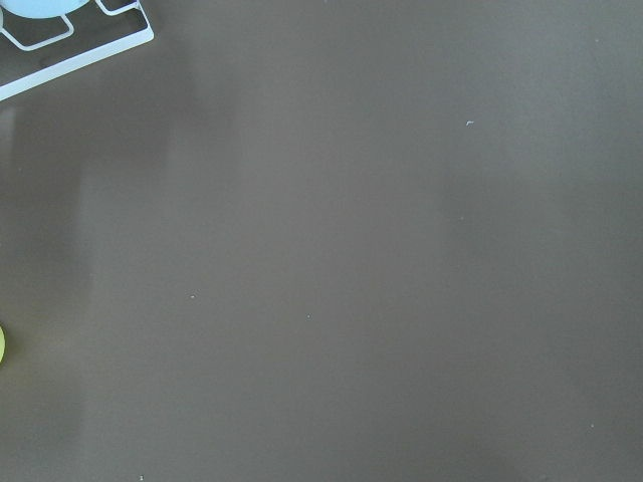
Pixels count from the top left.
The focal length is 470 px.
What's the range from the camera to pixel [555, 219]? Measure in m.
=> 0.396 metres
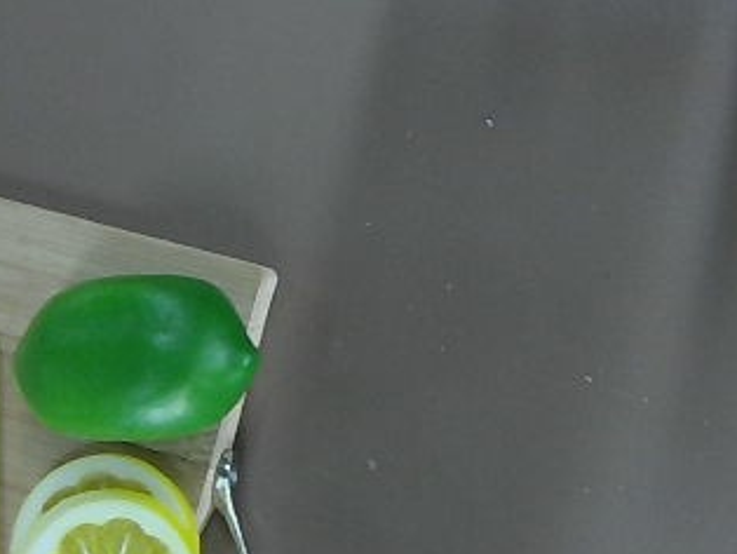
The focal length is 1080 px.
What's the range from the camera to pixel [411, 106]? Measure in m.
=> 0.367 metres
